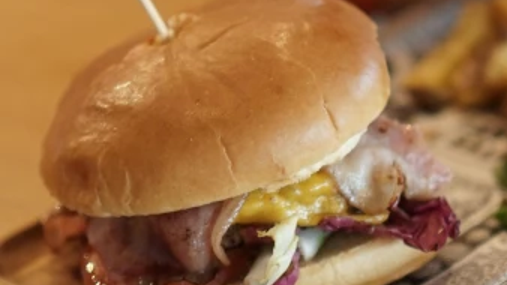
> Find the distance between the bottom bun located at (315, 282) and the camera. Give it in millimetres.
717
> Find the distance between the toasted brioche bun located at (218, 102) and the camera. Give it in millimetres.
714
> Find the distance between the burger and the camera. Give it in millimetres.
702
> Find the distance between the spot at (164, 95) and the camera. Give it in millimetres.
720
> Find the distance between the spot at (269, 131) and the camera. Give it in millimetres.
706
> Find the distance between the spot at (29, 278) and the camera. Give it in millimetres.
754
